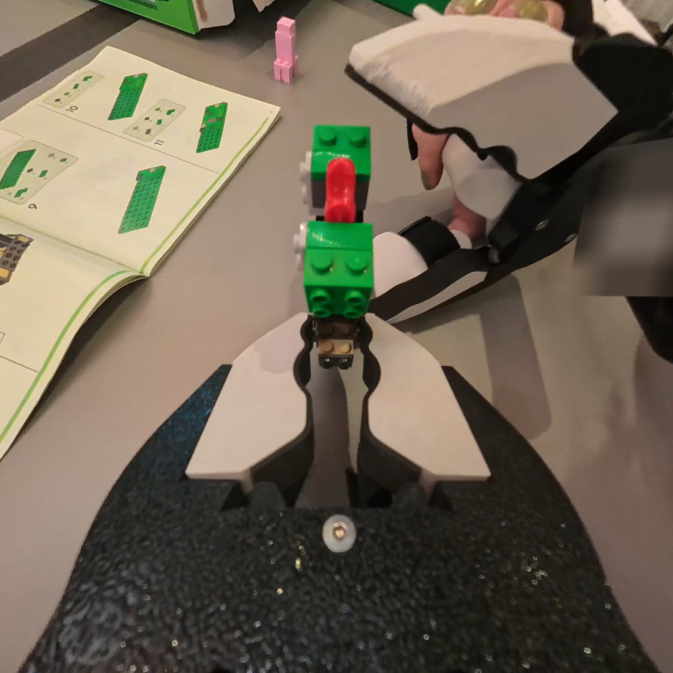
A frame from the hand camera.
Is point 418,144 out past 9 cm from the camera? Yep
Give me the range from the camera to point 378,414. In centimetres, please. The estimated depth of point 378,414 from the camera is 7.7 cm.
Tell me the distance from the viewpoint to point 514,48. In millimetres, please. Along the camera's viewing axis, point 514,48 is 68 mm out.
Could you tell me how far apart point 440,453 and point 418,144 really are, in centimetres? In the real scene, point 440,453 and point 418,144 are separated by 16.4 cm, point to point.
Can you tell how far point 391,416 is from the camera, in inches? From where the picture was taken, point 391,416 is about 3.0 in away.
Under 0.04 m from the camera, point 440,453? Nope
